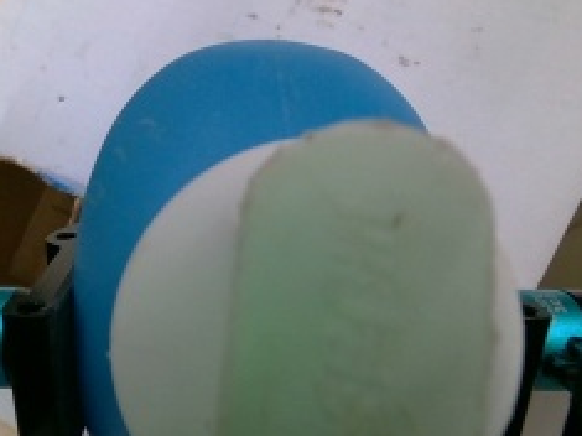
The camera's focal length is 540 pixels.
the depth at the spot at pixel (481, 167) in inches? A rough figure will do. Tell me briefly. I'd estimate 18 in.
the depth at the spot at pixel (489, 179) in inches? A rough figure will do. Tell me briefly. I'd estimate 18 in.
the depth at the spot at pixel (548, 3) in inches? A rough figure will do. Tell me briefly. I'd estimate 18 in.
the depth at the spot at pixel (573, 125) in inches? A rough figure will do. Tell me briefly. I'd estimate 18 in.
the depth at the spot at pixel (286, 11) in inches? A rough figure will do. Tell me briefly. I'd estimate 18 in.
